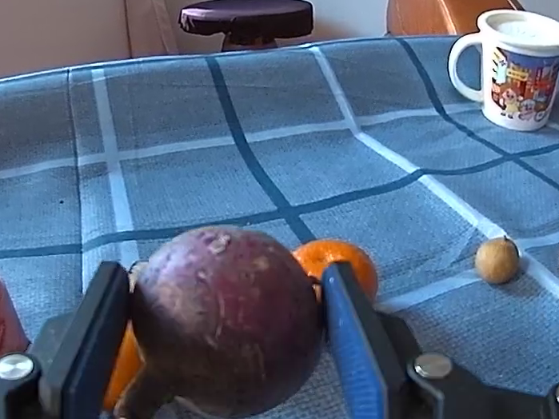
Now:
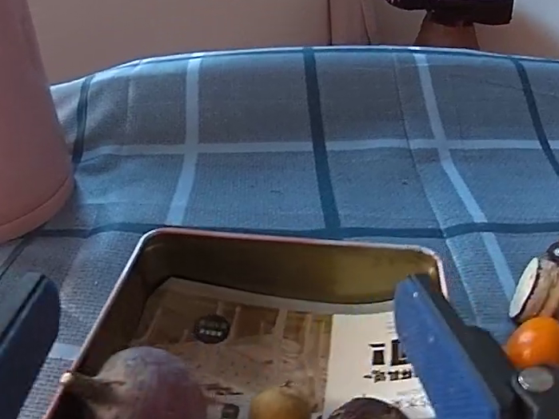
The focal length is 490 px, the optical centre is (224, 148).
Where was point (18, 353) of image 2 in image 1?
on the gripper
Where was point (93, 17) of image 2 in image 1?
out of view
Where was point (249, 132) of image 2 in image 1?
out of view
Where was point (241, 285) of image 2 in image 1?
out of view
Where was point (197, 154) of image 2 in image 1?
out of view
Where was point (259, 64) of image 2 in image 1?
out of view
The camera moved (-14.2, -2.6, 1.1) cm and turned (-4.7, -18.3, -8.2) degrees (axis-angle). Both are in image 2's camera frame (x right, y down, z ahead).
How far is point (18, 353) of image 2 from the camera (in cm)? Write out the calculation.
Same point in image 1: it moves with the camera, so can't triangulate
Depth by eye ~ 9.1 cm
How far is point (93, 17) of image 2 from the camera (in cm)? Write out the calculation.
Same point in image 1: out of view, so can't triangulate
Depth by eye ~ 124.8 cm
